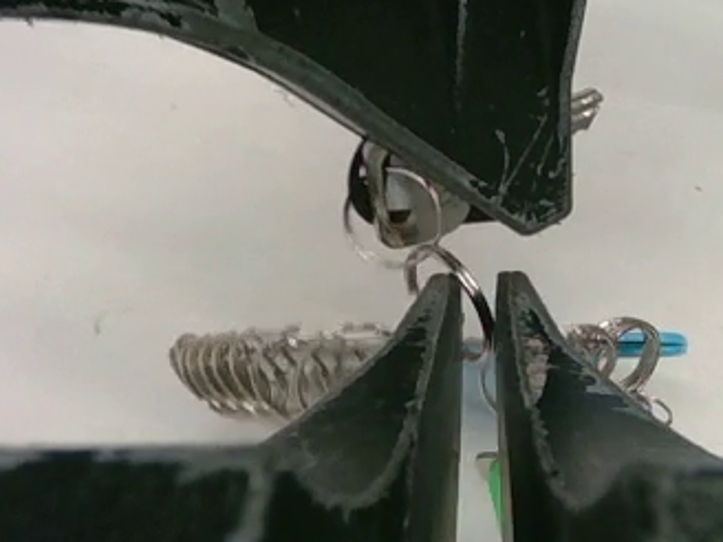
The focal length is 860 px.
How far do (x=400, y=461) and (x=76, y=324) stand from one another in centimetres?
31.3

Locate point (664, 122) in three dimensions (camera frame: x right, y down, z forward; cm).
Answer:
(12.8, -6.3, 34.8)

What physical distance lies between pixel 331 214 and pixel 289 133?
58 mm

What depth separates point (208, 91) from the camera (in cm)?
43.7

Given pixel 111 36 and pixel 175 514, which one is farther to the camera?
pixel 111 36

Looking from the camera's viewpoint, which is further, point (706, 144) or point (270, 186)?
point (270, 186)

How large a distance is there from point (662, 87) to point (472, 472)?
0.19 m

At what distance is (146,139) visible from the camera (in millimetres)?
426

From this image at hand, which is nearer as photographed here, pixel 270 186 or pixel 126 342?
pixel 126 342

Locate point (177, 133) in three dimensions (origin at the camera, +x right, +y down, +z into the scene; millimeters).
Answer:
(-87, -67, 423)

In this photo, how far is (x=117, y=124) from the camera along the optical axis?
439 millimetres

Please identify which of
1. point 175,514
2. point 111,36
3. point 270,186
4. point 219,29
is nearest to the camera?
point 175,514

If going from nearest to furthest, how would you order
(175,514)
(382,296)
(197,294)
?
(175,514) → (382,296) → (197,294)

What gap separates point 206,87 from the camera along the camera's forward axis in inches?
17.31

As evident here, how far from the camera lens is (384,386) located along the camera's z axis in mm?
96

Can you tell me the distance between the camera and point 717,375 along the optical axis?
27.8 cm

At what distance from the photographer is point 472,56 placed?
132 mm

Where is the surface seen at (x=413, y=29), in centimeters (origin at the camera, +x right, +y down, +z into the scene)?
(0.8, -3.5, 12.4)

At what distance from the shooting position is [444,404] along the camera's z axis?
117 millimetres

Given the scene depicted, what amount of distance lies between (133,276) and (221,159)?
0.221 ft

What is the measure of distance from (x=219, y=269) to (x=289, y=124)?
84 mm

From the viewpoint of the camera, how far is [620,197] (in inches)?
13.06

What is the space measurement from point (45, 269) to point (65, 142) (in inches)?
3.21
